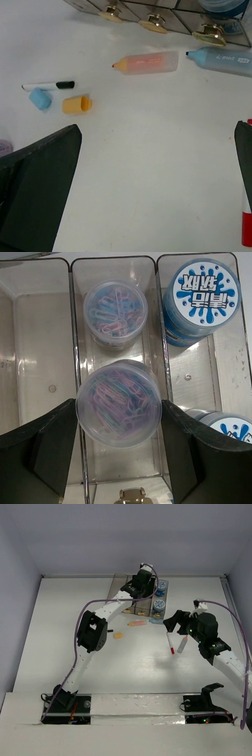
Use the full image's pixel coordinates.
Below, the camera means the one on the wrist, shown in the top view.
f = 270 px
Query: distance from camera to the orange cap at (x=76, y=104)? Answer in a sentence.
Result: That's 394 mm.
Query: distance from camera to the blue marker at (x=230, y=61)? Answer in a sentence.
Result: That's 304 mm.
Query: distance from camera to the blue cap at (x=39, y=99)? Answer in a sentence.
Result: That's 437 mm.
